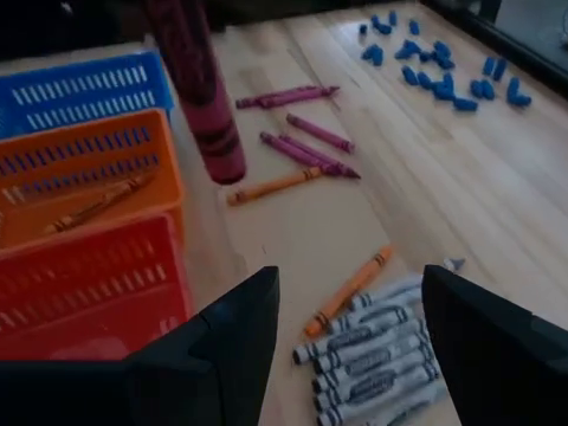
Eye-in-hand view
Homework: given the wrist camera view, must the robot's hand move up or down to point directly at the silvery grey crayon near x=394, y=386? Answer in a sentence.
The answer is down.
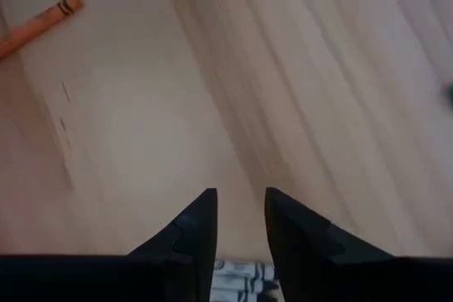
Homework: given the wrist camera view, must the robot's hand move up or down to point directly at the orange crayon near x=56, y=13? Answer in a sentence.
The answer is up.
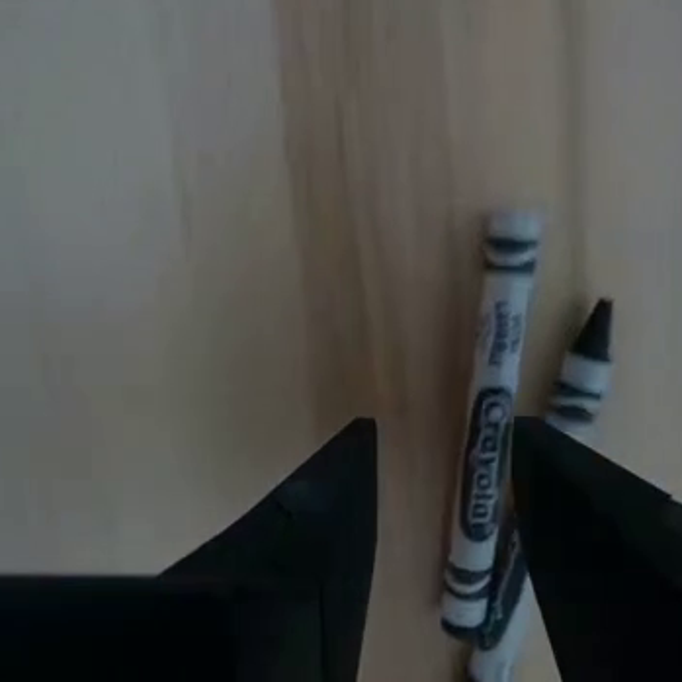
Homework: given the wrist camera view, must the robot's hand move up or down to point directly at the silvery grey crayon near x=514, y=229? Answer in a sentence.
The answer is up.
